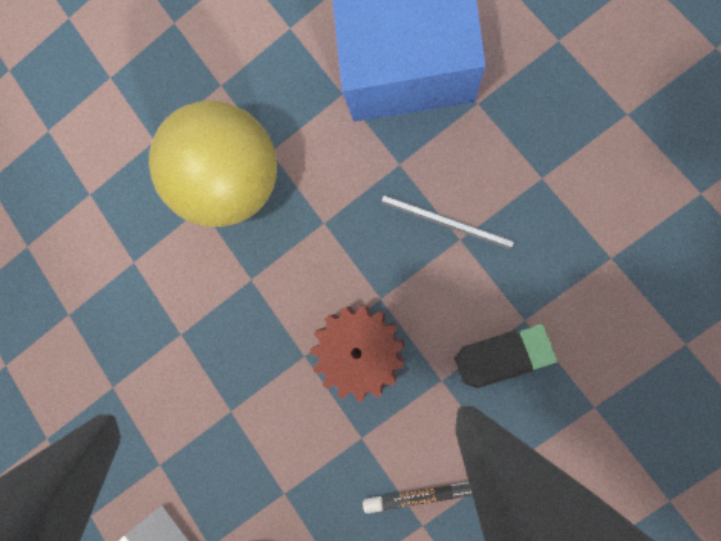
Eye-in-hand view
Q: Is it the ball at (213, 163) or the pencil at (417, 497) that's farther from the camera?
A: pencil
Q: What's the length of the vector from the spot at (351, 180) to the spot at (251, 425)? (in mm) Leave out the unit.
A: 154
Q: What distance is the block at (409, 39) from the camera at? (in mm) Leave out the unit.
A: 234
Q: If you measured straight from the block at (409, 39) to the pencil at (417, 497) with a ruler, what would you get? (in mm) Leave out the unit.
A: 235
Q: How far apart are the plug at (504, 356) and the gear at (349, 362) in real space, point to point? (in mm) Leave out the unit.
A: 80
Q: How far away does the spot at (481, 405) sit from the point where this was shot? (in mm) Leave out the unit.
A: 263
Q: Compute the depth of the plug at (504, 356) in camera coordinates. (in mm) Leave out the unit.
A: 251
